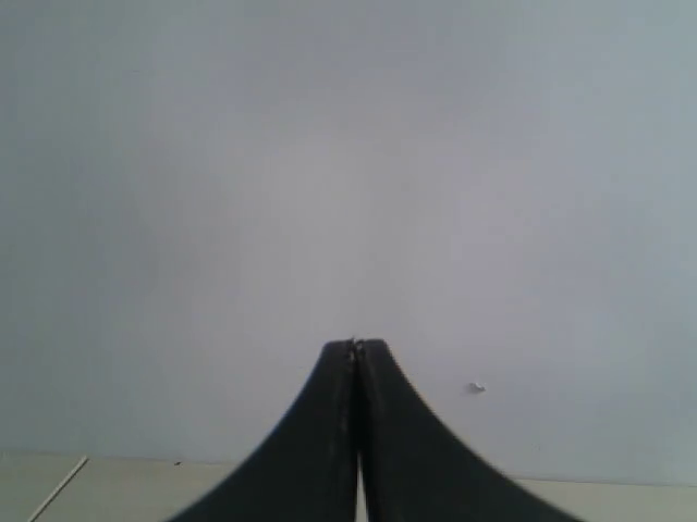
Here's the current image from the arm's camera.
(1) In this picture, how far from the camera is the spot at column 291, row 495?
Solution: 64 millimetres
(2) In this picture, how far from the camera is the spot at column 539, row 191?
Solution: 647 millimetres
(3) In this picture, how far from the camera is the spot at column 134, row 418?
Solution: 711 millimetres
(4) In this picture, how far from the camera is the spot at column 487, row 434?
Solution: 706 millimetres
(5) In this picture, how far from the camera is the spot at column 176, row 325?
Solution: 686 millimetres
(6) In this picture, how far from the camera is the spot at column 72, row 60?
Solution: 632 millimetres
